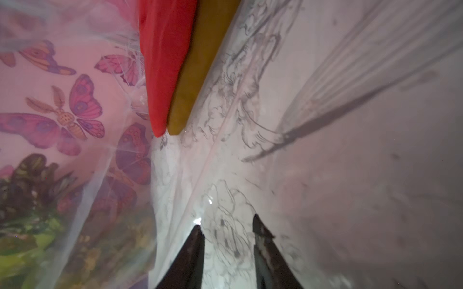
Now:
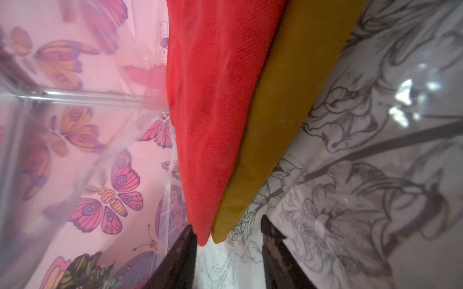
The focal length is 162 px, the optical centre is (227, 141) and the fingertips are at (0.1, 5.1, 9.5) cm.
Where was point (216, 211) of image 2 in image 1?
[170, 100]
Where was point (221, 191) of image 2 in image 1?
[176, 75]
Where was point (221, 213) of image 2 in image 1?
[175, 102]
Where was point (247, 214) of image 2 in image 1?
[196, 108]
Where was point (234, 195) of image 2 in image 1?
[187, 81]
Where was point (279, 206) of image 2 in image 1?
[216, 89]
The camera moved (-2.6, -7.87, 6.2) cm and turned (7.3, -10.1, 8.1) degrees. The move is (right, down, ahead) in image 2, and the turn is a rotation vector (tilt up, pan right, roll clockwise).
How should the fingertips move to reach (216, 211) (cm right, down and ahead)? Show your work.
In image 1: (170, 100)
Lens distortion: small, but non-square pixels can throw off triangulation
Depth by eye ~ 15.2 cm
Right of the camera ~ -1.1 cm
Down from the camera ~ 6.1 cm
Offset = (right, down, depth) - fingertips = (-1.1, 6.1, 15.2) - (0.1, 5.1, 9.5) = (-1.2, 1.0, 5.7) cm
Would the fingertips close on that exact spot? no
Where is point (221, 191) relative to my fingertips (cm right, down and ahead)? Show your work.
In image 1: (176, 75)
Lens distortion: small, but non-square pixels can throw off triangulation
Depth by eye ~ 13.1 cm
Right of the camera ~ -0.5 cm
Down from the camera ~ 3.7 cm
Offset = (right, down, depth) - fingertips = (-0.5, 3.7, 13.1) - (0.1, 5.1, 9.5) = (-0.6, -1.4, 3.6) cm
Would the fingertips close on that exact spot? no
